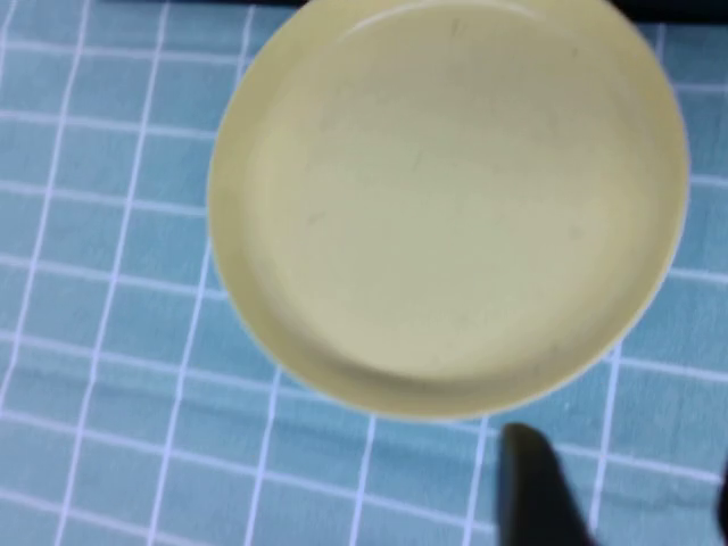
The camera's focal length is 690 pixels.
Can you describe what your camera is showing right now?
I see a round, pale yellow plate with nothing on it, lying on a blue cloth with a grid of white lines. Blurry dark shapes poke in at the lower right, and they are probably parts of my gripper. A dark strip runs along the top edge of the view.
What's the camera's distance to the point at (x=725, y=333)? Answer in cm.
31.1
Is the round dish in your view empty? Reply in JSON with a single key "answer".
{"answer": "yes"}
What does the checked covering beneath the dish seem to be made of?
Woven fabric, perhaps cotton
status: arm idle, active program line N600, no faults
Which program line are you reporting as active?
The active program line is N600.
